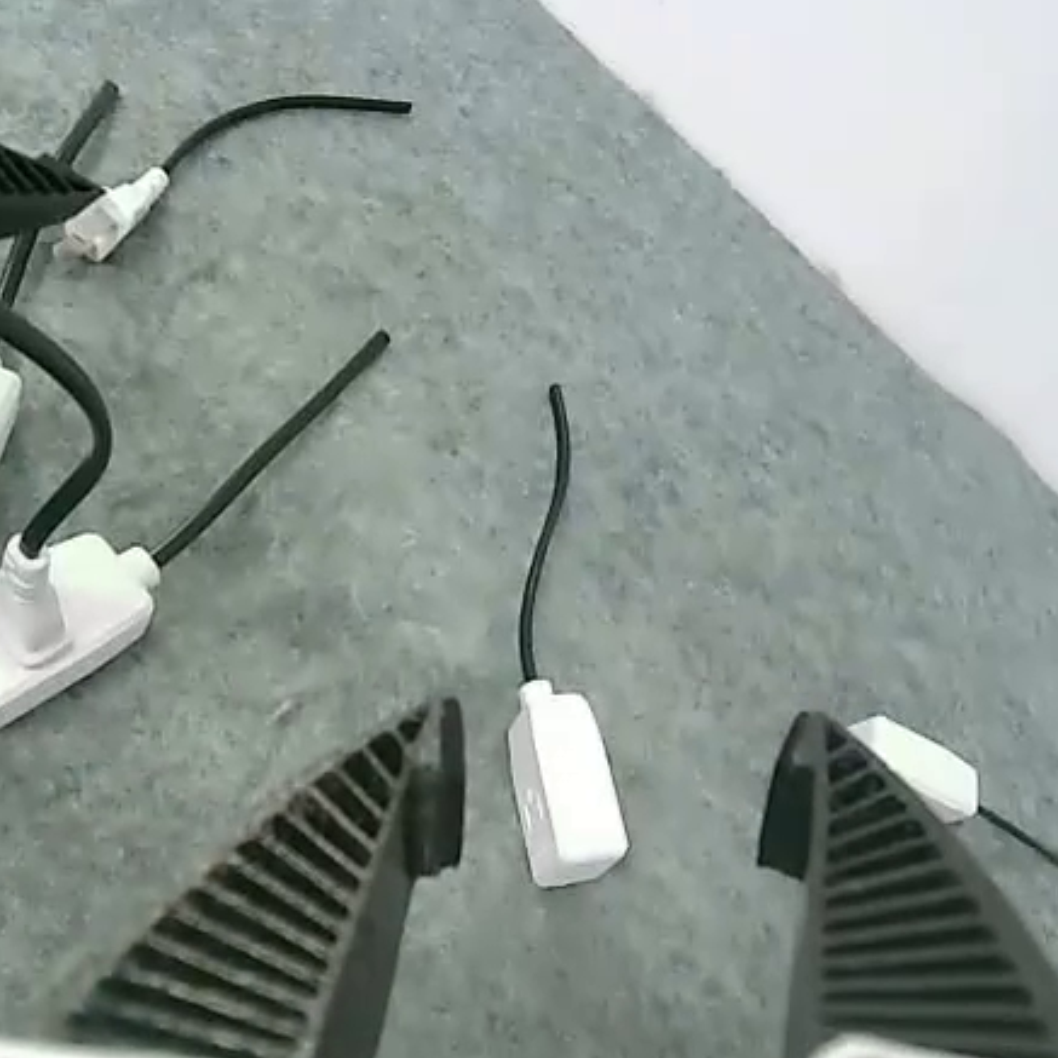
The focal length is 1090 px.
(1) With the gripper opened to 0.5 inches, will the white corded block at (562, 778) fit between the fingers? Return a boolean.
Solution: false
